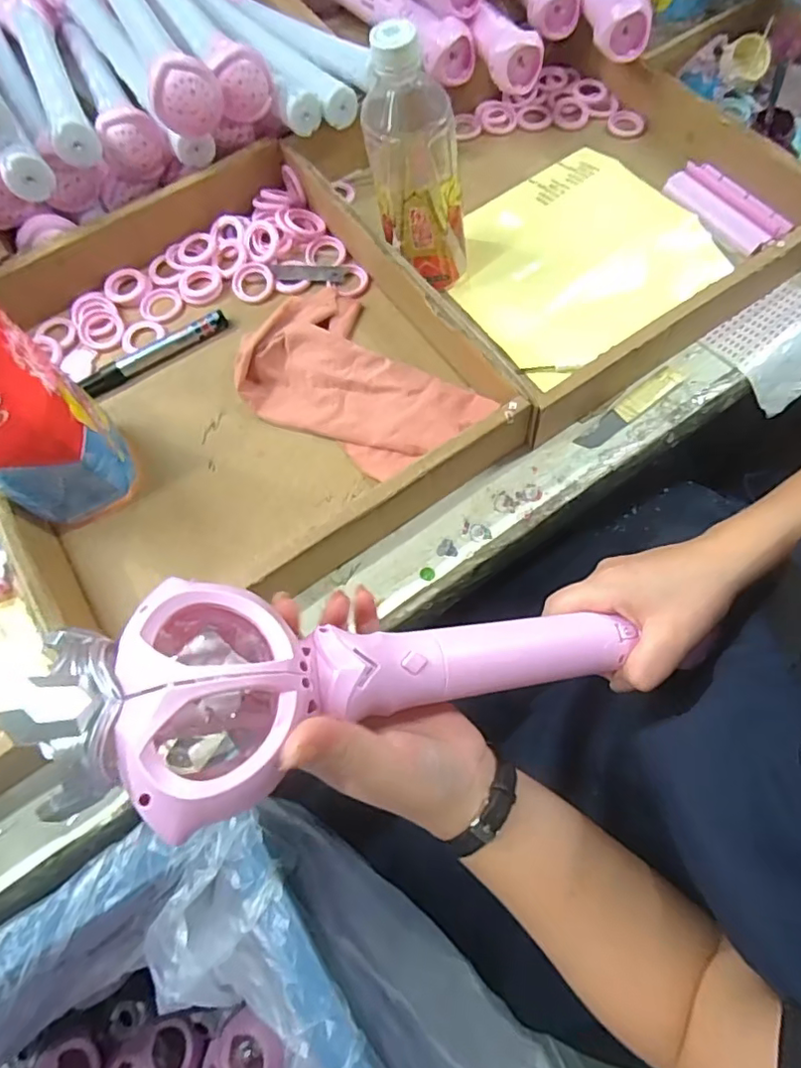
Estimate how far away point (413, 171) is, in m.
0.407
